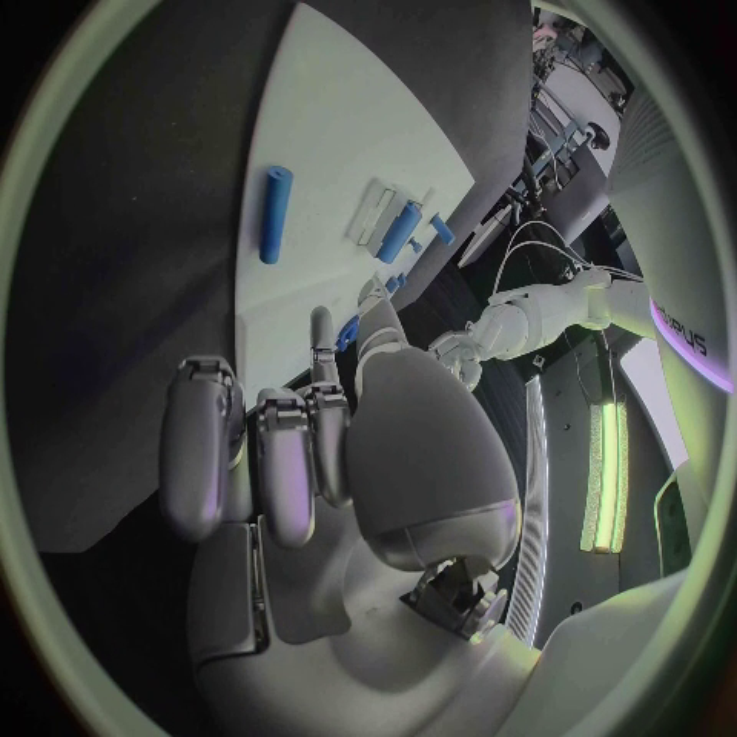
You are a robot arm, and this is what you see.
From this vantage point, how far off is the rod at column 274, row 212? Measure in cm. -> 9.6
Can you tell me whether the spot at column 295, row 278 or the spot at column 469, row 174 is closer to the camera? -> spot at column 295, row 278
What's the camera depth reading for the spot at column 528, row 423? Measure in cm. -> 213.4
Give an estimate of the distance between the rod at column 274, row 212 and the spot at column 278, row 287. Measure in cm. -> 8.3
